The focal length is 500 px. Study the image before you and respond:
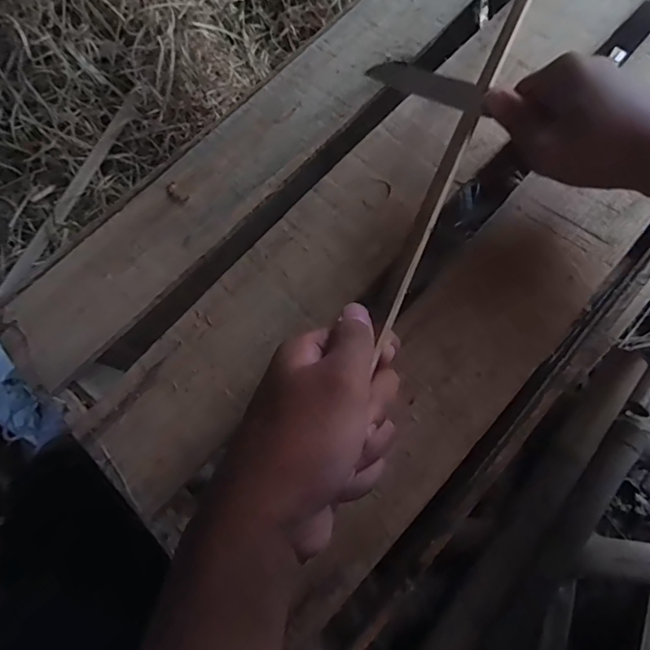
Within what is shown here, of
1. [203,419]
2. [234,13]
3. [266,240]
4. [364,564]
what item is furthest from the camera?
[234,13]

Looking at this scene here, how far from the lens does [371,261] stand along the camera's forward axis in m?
0.36

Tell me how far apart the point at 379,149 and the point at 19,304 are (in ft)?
1.01

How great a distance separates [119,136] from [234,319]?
0.61 metres

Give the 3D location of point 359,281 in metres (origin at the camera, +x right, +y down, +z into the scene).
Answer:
(0.027, -0.033, 0.359)

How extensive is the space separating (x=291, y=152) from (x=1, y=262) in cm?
63.3

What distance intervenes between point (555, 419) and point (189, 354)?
0.47m

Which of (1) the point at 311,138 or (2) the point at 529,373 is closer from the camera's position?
(2) the point at 529,373

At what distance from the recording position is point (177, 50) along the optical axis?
2.513 ft

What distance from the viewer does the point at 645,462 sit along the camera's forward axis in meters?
0.59

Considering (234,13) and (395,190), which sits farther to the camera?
(234,13)

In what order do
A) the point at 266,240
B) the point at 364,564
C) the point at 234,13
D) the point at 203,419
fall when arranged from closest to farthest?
the point at 364,564 → the point at 203,419 → the point at 266,240 → the point at 234,13

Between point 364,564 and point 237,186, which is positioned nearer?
point 364,564

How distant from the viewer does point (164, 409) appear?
1.179ft

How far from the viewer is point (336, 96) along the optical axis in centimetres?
41.9

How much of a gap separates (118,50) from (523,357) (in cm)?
81.9

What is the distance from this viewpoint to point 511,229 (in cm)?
34.6

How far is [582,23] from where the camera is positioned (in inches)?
15.27

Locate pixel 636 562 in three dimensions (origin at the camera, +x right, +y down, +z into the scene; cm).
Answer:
(35.7, 27.0, 55.4)

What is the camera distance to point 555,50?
15.12 inches

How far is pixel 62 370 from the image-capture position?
0.39m

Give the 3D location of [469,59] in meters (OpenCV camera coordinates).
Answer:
(0.125, -0.229, 0.398)

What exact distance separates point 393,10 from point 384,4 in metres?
0.01
